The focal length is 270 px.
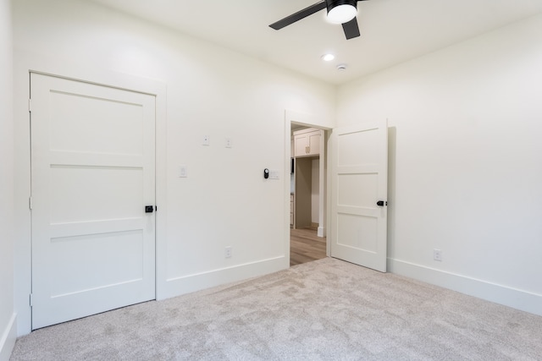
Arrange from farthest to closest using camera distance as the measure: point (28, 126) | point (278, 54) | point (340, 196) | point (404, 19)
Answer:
1. point (340, 196)
2. point (278, 54)
3. point (404, 19)
4. point (28, 126)

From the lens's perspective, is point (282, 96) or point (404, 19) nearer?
point (404, 19)

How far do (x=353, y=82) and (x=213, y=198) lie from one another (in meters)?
2.65

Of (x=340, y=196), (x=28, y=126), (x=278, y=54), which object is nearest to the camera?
(x=28, y=126)

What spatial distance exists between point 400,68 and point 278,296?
122 inches

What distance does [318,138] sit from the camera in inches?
232

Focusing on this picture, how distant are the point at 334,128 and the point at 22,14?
352 centimetres

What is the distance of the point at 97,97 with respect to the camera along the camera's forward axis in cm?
228

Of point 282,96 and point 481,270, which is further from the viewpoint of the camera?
point 282,96

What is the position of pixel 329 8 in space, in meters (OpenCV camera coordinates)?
(0.43, -1.27, 1.97)

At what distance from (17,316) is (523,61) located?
470 centimetres

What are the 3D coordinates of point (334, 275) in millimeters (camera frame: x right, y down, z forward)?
(779, 1171, 3307)

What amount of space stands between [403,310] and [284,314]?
1.07m

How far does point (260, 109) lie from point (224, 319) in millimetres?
2294

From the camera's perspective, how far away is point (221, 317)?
7.41 feet

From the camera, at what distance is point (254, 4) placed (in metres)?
2.26

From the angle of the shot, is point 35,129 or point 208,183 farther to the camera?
point 208,183

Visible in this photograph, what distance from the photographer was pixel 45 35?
207 cm

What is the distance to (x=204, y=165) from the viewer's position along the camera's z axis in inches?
111

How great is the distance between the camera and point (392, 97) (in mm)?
3475

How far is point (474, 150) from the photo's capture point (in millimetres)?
2746

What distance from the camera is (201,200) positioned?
9.27 feet

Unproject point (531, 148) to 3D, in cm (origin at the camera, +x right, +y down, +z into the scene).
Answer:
(235, -29, 241)
